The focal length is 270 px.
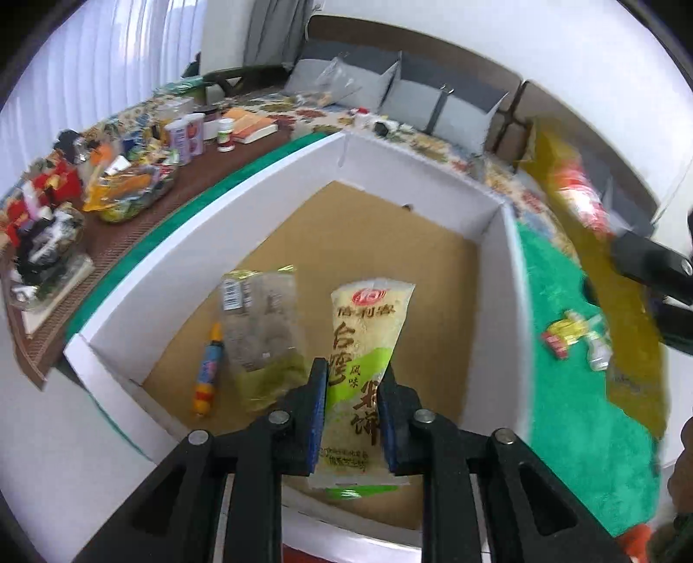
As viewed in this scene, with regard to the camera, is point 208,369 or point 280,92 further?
point 280,92

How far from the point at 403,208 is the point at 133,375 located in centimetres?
45.1

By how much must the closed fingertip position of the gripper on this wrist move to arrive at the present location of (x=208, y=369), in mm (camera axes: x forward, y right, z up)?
(65, -119, -26)

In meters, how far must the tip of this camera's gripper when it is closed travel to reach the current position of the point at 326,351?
0.122

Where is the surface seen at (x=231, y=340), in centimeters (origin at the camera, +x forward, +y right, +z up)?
(19.2, -9.2, -3.3)

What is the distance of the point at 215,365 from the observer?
0.202 metres

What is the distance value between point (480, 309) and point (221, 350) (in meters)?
0.307

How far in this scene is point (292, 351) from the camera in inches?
7.86

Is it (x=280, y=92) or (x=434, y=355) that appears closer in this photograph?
(x=434, y=355)

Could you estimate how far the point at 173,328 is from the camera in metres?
0.215

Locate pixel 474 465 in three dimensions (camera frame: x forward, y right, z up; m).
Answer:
(0.063, 0.038, -0.051)

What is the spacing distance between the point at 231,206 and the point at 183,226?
5.5 centimetres

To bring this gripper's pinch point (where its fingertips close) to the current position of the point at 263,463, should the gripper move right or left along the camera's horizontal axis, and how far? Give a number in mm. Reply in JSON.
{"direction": "left", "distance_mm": 22}

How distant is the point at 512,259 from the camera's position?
0.878ft

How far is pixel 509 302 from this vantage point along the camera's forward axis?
243 millimetres

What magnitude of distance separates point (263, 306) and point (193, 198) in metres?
0.445

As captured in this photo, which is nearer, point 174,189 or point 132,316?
point 132,316

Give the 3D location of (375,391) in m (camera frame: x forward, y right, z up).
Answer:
(0.099, 0.010, -0.036)

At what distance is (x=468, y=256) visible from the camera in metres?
0.405

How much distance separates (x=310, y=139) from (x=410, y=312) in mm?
523

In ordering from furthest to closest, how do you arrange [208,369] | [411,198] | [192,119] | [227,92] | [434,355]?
1. [227,92]
2. [192,119]
3. [411,198]
4. [434,355]
5. [208,369]

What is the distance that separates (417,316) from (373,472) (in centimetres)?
23.2

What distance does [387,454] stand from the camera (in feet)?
0.234

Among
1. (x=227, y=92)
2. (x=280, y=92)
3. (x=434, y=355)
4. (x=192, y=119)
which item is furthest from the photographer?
(x=280, y=92)

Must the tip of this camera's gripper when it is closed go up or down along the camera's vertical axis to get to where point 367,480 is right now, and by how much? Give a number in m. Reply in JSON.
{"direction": "down", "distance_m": 0.037}

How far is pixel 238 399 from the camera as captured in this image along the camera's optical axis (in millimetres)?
202

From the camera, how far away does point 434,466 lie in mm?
56
